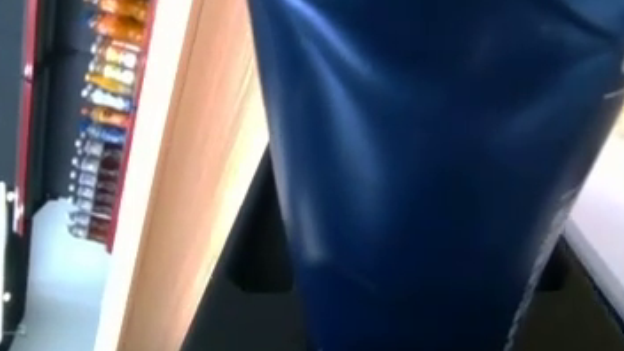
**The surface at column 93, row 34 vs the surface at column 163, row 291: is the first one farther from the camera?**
yes

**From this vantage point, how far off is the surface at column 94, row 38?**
approx. 6.4 feet

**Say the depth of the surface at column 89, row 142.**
approx. 6.8 feet

